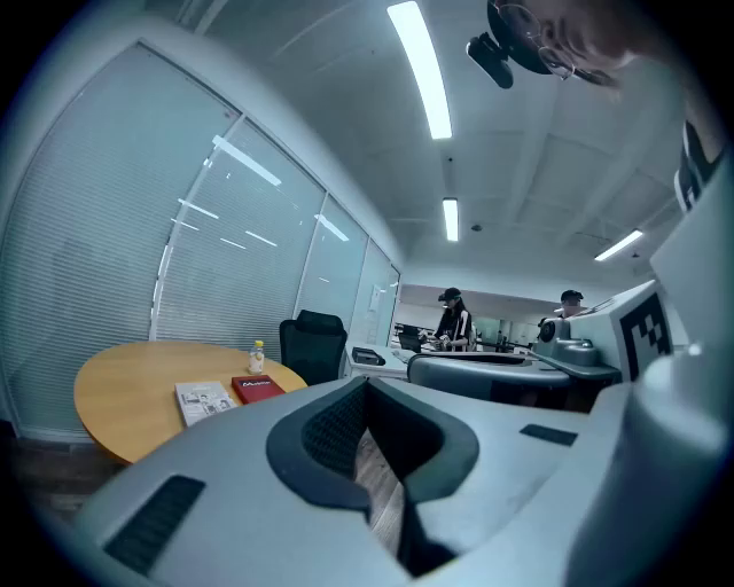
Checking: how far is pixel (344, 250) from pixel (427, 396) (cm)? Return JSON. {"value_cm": 219.6}
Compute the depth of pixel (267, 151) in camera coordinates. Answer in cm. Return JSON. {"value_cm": 104.2}
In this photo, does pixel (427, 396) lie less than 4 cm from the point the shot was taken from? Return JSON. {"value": false}
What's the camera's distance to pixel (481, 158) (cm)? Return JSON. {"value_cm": 189.1}
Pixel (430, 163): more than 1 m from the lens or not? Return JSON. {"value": true}
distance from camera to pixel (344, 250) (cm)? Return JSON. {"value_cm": 216.7}
